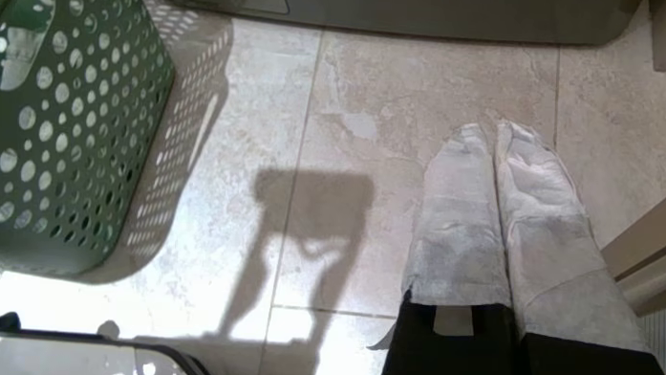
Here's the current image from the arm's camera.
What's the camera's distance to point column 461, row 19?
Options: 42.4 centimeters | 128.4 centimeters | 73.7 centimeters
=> 73.7 centimeters
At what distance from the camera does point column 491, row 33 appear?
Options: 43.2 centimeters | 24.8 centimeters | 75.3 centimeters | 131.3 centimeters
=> 75.3 centimeters
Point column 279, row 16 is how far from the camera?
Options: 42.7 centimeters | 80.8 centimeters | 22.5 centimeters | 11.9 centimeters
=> 80.8 centimeters
